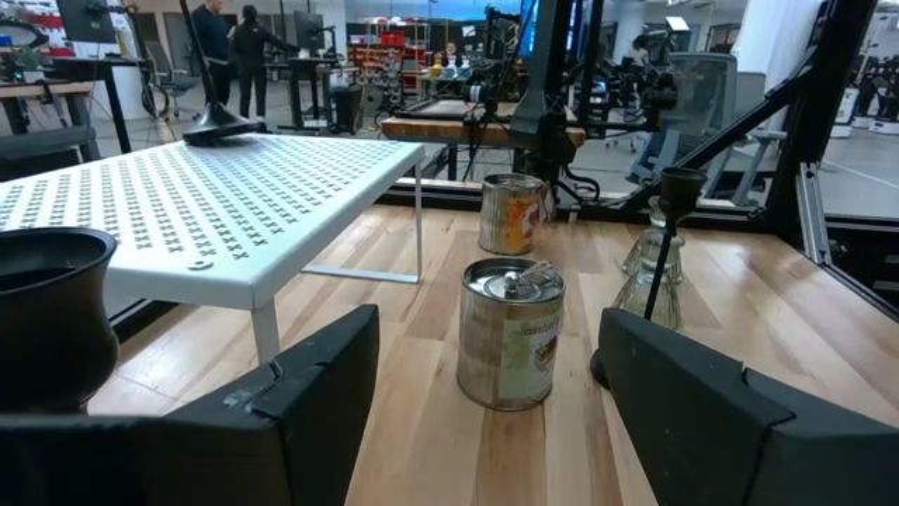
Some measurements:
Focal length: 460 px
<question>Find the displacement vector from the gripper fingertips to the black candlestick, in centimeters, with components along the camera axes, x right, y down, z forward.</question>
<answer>(14.6, -6.1, 20.0)</answer>
